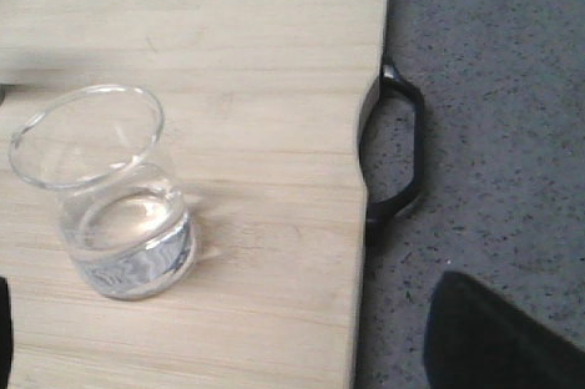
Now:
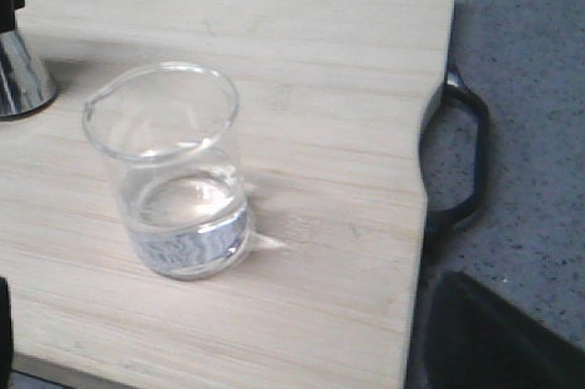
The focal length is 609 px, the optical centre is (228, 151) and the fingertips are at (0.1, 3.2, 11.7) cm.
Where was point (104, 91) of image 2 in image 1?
[31, 122]
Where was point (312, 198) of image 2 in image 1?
[256, 203]
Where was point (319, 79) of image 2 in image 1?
[259, 84]
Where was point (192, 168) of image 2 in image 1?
[134, 187]
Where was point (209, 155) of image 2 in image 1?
[144, 172]
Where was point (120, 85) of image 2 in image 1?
[49, 113]
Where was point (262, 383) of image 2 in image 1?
out of view
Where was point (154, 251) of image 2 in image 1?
[99, 275]
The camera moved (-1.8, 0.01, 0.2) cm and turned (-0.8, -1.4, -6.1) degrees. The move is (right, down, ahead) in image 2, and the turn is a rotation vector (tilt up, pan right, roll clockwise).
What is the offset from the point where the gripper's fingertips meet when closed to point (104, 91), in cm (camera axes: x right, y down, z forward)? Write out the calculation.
In image 1: (31, 122)
Lens distortion: small
Corrected for the turn = (31, 122) rotated by (0.8, 1.4, 6.1) degrees = (52, 94)
Parallax in x = 52 - 104 = -52 px
Pixels from centre = 52 - 228 = -176 px
Depth = (focal length × move right - pixels from centre × move ahead) / parallax = (609 × (-1.8) - (-176) × 0.2) / (-52) = (-1096.2 - (-35.2)) / (-52) = -1061 / (-52) = 20.4 cm
Right of the camera = (x - centre x) × depth / focal length = (104 - 228) × 20.4 / 609 = -4.2 cm
Down from the camera = (y - centre y) × depth / focal length = (91 - 151) × 20.4 / 609 = -2.0 cm
From the fingertips = (right, down, depth) - fingertips = (-4.2, -2.0, 20.4) - (0.1, 3.2, 11.7) = (-4.3, -5.2, 8.7) cm
Between the fingers? no
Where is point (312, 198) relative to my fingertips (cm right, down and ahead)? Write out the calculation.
In image 1: (256, 203)
Lens distortion: small
Corrected for the turn = (256, 203) rotated by (0.8, 1.4, 6.1) degrees = (266, 198)
Parallax in x = 266 - 312 = -46 px
Pixels from centre = 266 - 228 = 38 px
Depth = (focal length × move right - pixels from centre × move ahead) / parallax = (609 × (-1.8) - 38 × 0.2) / (-46) = (-1096.2 - 7.6) / (-46) = -1103.8 / (-46) = 24.0 cm
Right of the camera = (x - centre x) × depth / focal length = (312 - 228) × 24.0 / 609 = 3.3 cm
Down from the camera = (y - centre y) × depth / focal length = (198 - 151) × 24.0 / 609 = 1.9 cm
From the fingertips = (right, down, depth) - fingertips = (3.3, 1.9, 24.0) - (0.1, 3.2, 11.7) = (3.2, -1.3, 12.3) cm
Between the fingers? no
